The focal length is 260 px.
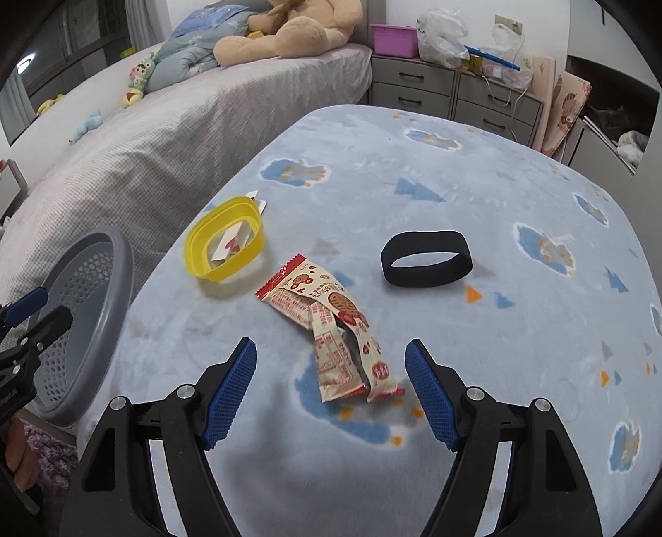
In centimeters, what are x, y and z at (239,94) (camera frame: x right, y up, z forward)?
(-23.0, 45.5, 48.4)

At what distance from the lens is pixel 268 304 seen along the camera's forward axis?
181 mm

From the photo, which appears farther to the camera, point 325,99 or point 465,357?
point 325,99

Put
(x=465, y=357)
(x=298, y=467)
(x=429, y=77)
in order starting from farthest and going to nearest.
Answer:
(x=429, y=77) > (x=465, y=357) > (x=298, y=467)

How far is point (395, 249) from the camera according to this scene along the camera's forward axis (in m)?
0.16

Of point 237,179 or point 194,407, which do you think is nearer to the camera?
point 194,407

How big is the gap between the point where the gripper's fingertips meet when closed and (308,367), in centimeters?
3.6

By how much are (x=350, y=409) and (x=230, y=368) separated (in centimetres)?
8.3

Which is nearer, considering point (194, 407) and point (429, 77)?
point (194, 407)

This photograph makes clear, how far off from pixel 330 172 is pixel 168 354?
0.796 feet

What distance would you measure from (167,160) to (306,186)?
14.13 inches

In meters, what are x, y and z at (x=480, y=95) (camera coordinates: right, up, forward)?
(0.748, 0.913, 0.866)

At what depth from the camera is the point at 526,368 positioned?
136 millimetres

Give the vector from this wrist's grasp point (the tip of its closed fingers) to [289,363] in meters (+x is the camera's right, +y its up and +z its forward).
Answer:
(-0.029, -0.019, 0.027)

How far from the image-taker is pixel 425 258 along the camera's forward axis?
0.642ft

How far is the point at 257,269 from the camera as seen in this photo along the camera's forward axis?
0.20 metres

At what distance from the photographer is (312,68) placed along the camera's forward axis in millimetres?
659

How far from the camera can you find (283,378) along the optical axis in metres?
0.15

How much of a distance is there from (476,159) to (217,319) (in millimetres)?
366

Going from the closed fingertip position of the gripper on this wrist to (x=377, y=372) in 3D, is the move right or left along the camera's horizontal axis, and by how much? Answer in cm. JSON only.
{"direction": "right", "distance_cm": 2.3}

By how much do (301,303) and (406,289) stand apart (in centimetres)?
7.6

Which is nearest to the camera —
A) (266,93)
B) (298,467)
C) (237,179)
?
(298,467)

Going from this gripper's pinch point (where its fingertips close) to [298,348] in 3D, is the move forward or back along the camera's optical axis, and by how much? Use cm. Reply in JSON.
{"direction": "forward", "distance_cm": 3.2}

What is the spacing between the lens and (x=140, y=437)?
55 mm

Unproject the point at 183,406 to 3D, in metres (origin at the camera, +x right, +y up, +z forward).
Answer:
(-0.046, -0.041, 0.062)

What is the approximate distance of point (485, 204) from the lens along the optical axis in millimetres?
232

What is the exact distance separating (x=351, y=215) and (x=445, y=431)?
19.5 centimetres
